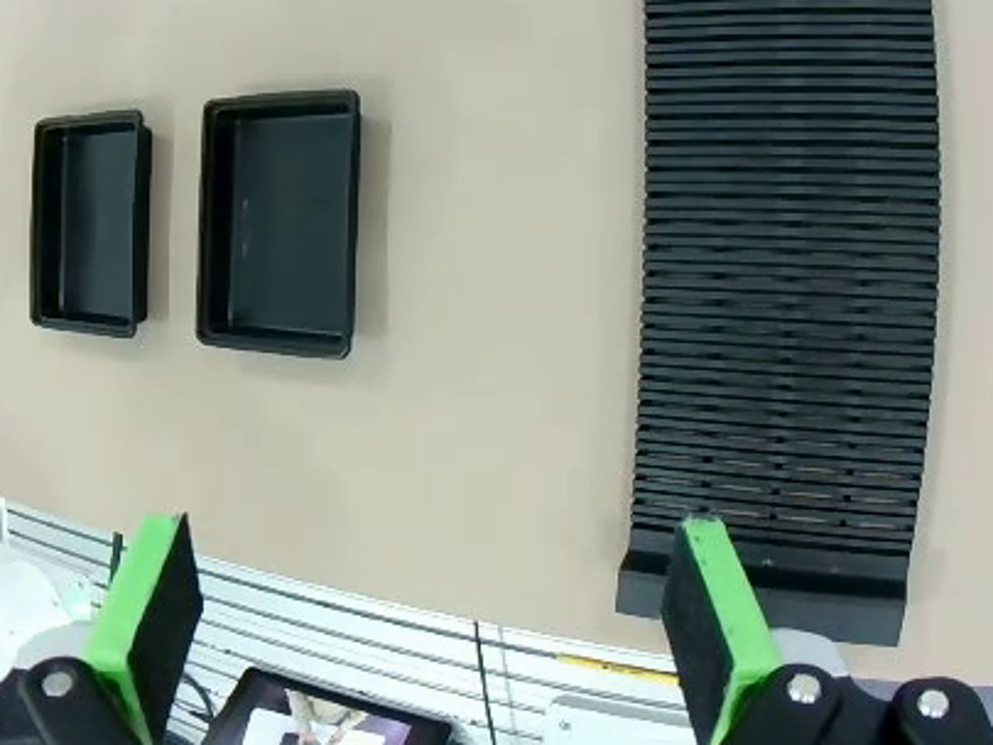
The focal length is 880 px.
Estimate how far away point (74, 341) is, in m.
0.779
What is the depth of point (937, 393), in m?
0.457
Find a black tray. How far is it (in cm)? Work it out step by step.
Pixel: (280, 155)
Endpoints: (274, 350), (282, 93)
Size in pixels = √((282 − 274)² + (350 − 93)²) = 257 px
Actual size ≈ 18.9 cm
Distance from the camera = focal length × actual size ÷ size in pixels = 880 × 18.9 ÷ 257 = 64.7 cm
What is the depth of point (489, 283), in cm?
59.0
